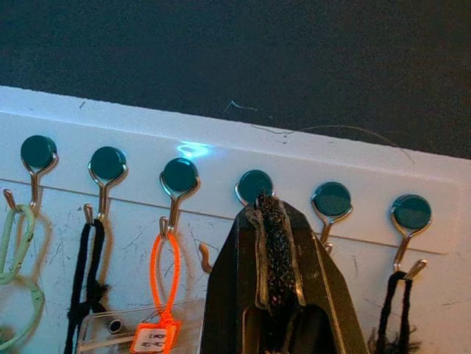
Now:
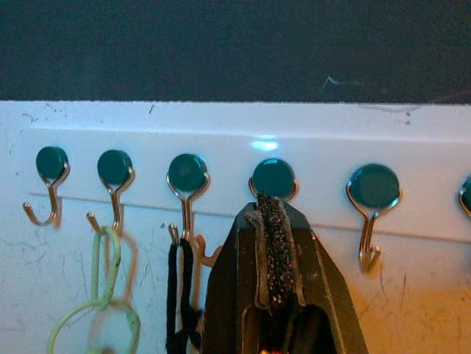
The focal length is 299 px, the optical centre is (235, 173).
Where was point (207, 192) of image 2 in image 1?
[123, 181]
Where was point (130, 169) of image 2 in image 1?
[54, 155]
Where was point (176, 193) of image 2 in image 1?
[95, 180]
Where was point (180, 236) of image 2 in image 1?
[95, 217]
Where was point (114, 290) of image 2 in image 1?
[22, 265]
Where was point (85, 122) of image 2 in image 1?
[13, 107]
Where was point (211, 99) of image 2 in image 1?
[137, 104]
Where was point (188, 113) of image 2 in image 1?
[114, 113]
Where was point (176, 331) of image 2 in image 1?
[80, 302]
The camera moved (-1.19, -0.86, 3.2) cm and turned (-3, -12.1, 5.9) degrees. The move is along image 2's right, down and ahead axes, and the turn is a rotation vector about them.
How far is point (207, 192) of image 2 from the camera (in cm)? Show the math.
Same point in image 1: (123, 181)
Lens distortion: small
Without the rotation = (123, 181) rotated by (3, 12.1, -5.9) degrees = (191, 173)
Disparity in y = 173 - 192 = -19 px
Pixels from centre = 173 - 173 = 0 px
Depth = (focal length · move down - pixels from centre · move ahead) / disparity = (299 · (-0.86) - 0 · 3.2) / (-19) = (-257.14 - 0) / (-19) = -257.14 / (-19) = 13.5 cm
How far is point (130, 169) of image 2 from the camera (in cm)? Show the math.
Same point in image 1: (54, 155)
Lens distortion: small
Without the rotation = (54, 155) rotated by (3, 12.1, -5.9) degrees = (130, 156)
Disparity in y = 156 - 169 = -13 px
Pixels from centre = 156 - 173 = -17 px
Depth = (focal length · move down - pixels from centre · move ahead) / disparity = (299 · (-0.86) - (-17) · 3.2) / (-13) = (-257.14 - (-54.4)) / (-13) = -202.74 / (-13) = 15.6 cm
